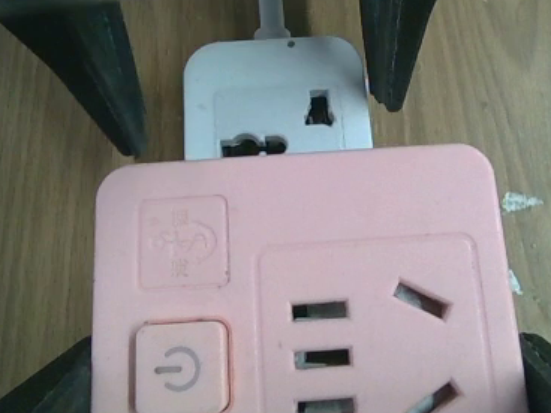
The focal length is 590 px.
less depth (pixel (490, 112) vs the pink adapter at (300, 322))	the pink adapter at (300, 322)
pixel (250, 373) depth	81 millimeters
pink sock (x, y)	not in the image
